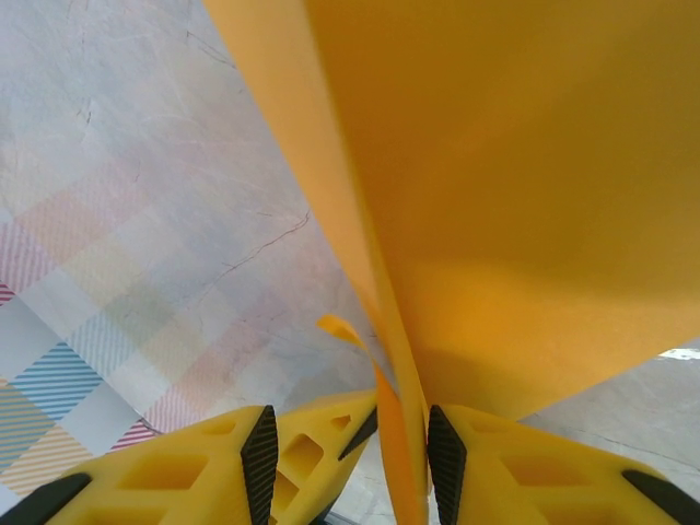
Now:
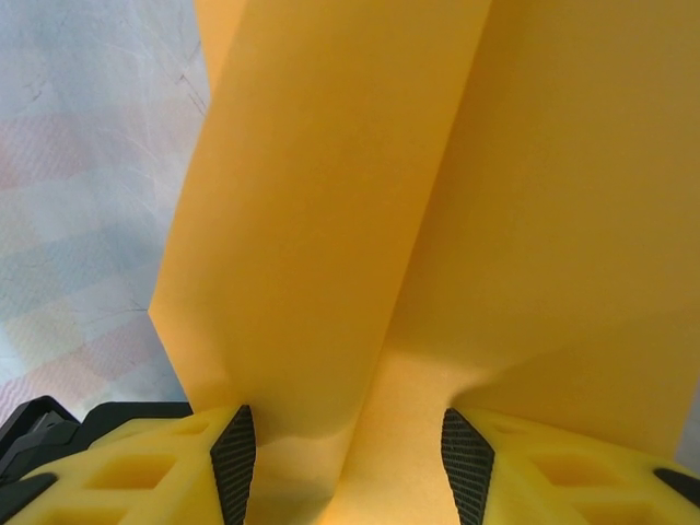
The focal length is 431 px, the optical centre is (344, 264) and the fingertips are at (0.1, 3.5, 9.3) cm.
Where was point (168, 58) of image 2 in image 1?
[171, 22]
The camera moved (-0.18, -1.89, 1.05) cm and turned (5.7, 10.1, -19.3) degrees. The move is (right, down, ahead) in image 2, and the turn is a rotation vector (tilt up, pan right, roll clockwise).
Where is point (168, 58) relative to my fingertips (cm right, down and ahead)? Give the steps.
Same point in image 1: (171, 22)
Lens distortion: small
Without the rotation = (171, 22) rotated by (-5.7, -10.1, 19.3) degrees = (178, 5)
Shift in y = 5 - 58 = -53 px
Pixels from centre = 5 - 264 = -259 px
Depth = (focal length * move down - pixels from centre * move ahead) / shift = (431 * (-1.89) - (-259) * 1.05) / (-53) = (-814.59 - (-271.95)) / (-53) = -542.64 / (-53) = 10.2 cm
Right of the camera = (x - centre x) * depth / focal length = (168 - 344) * 10.2 / 431 = -4.2 cm
Down from the camera = (y - centre y) * depth / focal length = (58 - 264) * 10.2 / 431 = -4.9 cm
From the fingertips = (right, down, depth) - fingertips = (-4.2, -4.9, 10.2) - (0.1, 3.5, 9.3) = (-4.3, -8.4, 0.9) cm
Between the fingers? no
